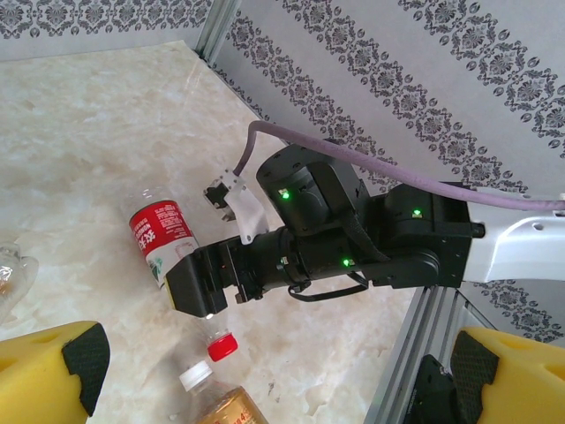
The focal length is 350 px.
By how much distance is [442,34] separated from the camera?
55.7 cm

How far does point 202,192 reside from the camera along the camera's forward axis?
0.536m

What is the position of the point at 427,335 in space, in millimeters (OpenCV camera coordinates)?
(270, 214, 615)

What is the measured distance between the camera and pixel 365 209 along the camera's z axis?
27.7 centimetres

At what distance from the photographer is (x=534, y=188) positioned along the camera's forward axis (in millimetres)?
582

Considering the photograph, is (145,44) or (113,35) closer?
(113,35)

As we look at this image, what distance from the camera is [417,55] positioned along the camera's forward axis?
23.18 inches

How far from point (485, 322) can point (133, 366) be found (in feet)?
2.294

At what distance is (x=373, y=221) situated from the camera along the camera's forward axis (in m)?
0.285

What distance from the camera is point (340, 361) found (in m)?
0.490

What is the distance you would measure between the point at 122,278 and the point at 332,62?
21.27 inches

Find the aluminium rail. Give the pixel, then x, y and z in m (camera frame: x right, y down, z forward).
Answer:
(424, 327), at (0.266, 0.203, 0.623)

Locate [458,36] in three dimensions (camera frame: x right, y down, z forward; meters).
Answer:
(0.290, -0.283, 0.546)

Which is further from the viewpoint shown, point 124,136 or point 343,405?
point 124,136

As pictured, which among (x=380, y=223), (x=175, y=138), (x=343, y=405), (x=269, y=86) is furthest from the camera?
(x=269, y=86)

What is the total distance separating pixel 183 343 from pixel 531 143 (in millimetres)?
604

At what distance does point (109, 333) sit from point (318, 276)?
0.233m

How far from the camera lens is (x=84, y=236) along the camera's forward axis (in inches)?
16.00
